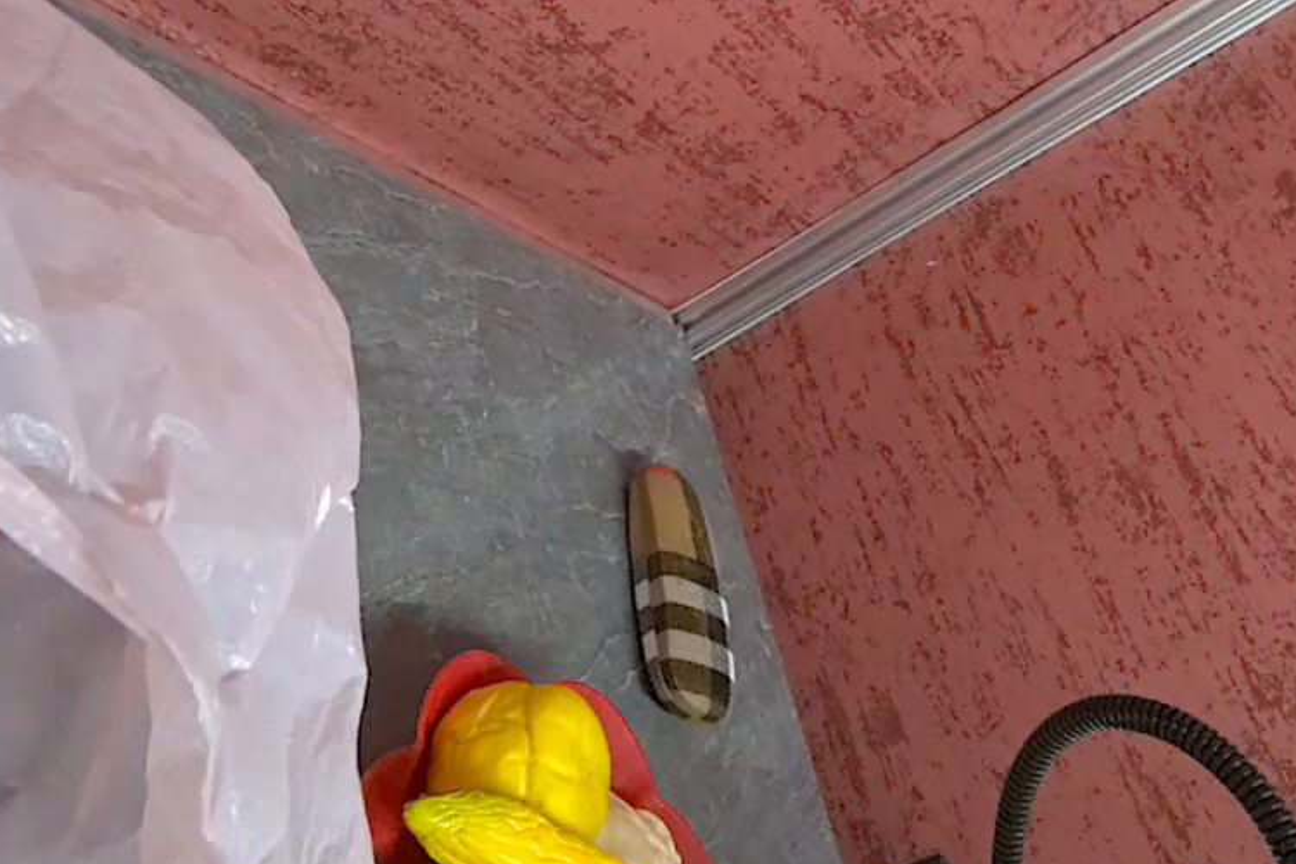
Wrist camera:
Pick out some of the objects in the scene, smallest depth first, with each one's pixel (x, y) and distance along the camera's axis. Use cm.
yellow bell pepper: [545, 749]; 46.2 cm
plaid eyeglass case: [681, 607]; 69.9 cm

